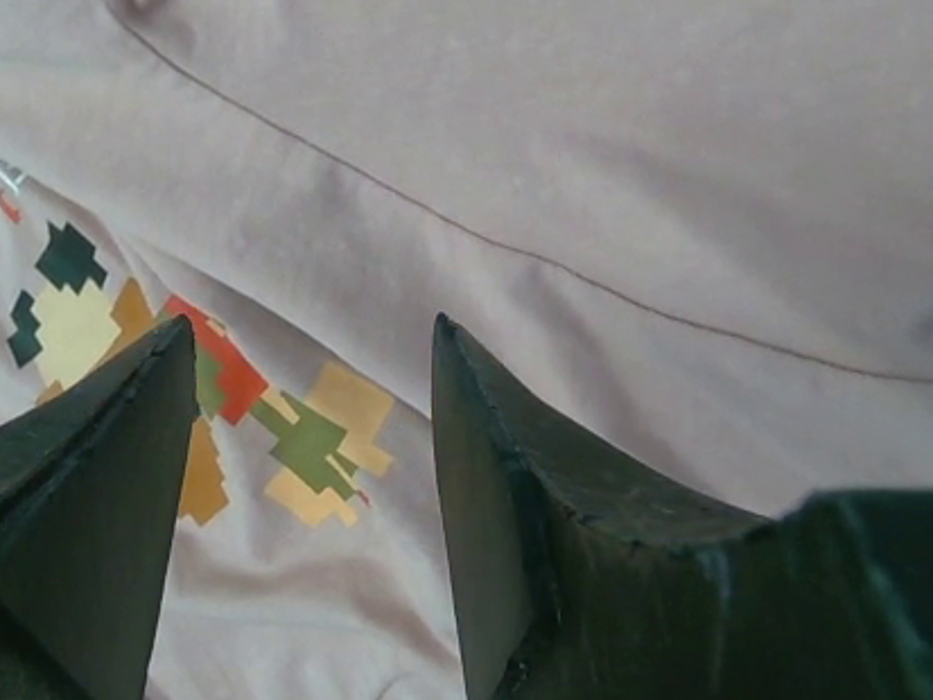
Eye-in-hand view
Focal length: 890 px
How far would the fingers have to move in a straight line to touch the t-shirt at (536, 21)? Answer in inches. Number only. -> 3.9
